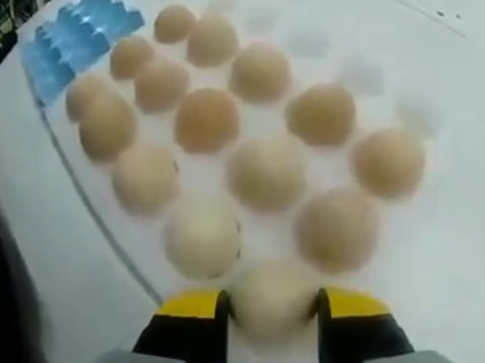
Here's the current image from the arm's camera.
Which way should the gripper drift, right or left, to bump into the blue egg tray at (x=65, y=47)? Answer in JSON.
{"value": "left"}
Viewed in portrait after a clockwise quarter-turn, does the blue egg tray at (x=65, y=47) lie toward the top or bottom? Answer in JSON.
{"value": "top"}
